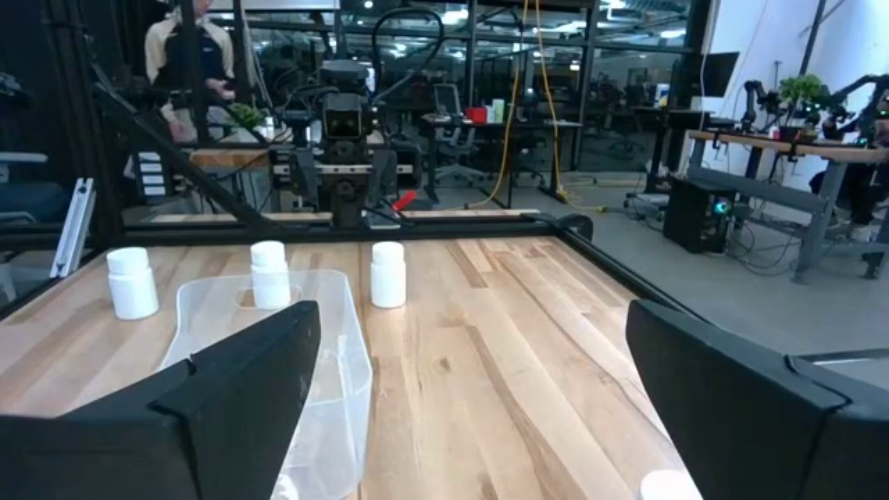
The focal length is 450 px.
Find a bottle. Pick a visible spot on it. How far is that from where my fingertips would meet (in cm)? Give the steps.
Where the fingertips would meet: pixel (487, 328), depth ≈ 10.9 cm
Bottle: pixel (131, 277), depth ≈ 46.2 cm
Forward = object depth - fingertip depth = 46.2 - 10.9 = 35.3 cm
Right of the fingertips ≈ -33.3 cm
Down from the fingertips ≈ 0.8 cm
Straight-line distance = √(forward² + right² + down²) = √(35.3² + (-33.3)² + 0.8²) = 48.5 cm
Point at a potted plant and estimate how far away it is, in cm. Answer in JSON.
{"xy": [803, 90], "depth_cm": 235.9}
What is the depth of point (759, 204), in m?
3.084
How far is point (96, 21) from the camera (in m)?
0.664
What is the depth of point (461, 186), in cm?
401.3
